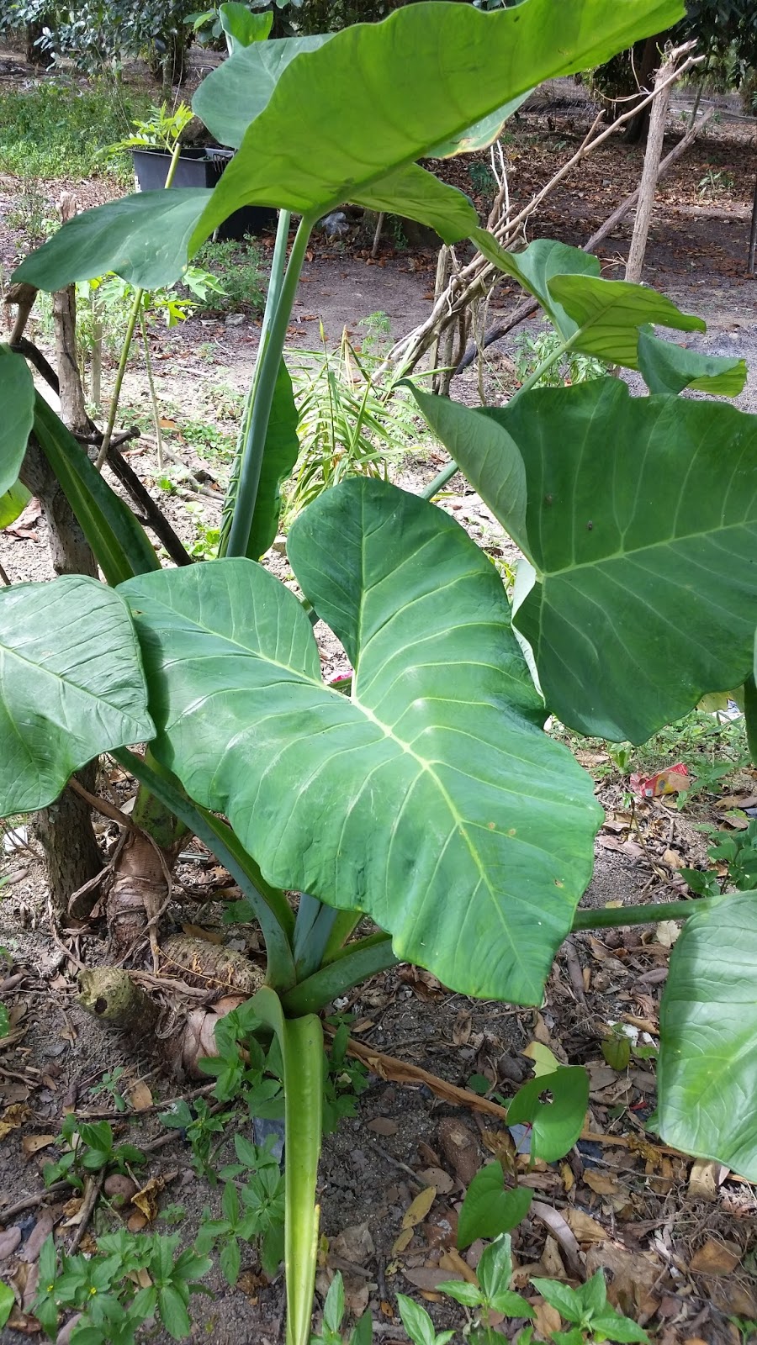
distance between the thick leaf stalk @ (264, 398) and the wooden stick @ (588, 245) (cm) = 158
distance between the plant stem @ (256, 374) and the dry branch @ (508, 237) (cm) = 174
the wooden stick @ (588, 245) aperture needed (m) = 0.03
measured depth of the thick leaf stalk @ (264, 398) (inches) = 59
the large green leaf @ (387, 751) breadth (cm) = 34
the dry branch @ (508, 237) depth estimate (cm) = 305
